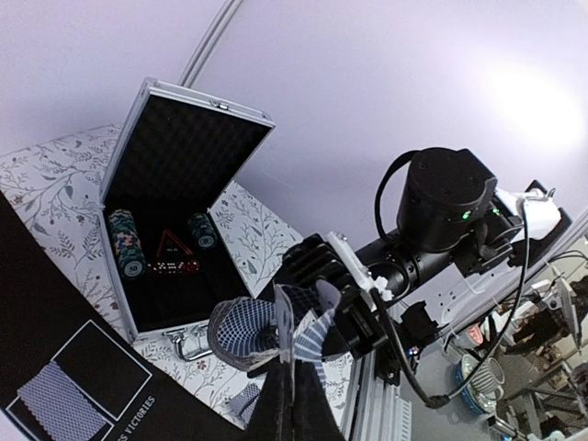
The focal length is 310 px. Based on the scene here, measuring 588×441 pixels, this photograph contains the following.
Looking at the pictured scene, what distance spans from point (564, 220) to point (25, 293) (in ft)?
2.350

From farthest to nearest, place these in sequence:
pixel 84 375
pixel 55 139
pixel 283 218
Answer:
pixel 283 218 > pixel 55 139 > pixel 84 375

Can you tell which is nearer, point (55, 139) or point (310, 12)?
point (55, 139)

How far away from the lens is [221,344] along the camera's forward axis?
171mm

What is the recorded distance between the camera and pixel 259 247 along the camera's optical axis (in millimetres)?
627

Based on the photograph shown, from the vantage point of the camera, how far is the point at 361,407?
1.528 feet

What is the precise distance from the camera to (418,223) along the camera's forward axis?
209 millimetres

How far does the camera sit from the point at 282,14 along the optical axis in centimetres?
62.1

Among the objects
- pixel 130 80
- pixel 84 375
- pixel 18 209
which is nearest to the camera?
pixel 84 375

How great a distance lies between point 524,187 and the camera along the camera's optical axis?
0.603 m

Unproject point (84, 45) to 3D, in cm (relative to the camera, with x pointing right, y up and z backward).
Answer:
(-33.4, 27.7, -38.0)

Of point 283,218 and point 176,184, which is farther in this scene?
point 283,218

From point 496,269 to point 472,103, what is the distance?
1.210 ft

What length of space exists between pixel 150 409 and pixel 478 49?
0.834 metres

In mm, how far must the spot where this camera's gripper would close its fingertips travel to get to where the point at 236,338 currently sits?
91

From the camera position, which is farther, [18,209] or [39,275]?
[18,209]

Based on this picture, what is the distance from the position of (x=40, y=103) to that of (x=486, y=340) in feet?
4.523

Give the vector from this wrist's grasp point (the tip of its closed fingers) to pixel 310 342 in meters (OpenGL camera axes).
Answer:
(0.007, 0.006, -0.015)

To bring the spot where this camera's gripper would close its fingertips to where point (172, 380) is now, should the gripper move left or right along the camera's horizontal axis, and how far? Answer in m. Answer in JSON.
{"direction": "left", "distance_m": 0.140}

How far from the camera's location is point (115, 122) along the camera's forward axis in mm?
604

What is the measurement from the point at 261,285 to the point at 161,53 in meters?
0.525

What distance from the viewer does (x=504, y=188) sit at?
62.0cm

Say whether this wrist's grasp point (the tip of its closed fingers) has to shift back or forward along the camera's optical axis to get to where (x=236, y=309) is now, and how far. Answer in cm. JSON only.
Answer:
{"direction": "forward", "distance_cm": 8.8}

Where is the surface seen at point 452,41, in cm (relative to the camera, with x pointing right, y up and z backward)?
(34.4, 37.2, -53.6)

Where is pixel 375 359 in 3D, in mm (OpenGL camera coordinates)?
(171, -291, -576)

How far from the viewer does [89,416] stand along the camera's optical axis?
0.223 m

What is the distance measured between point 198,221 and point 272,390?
1.505 ft
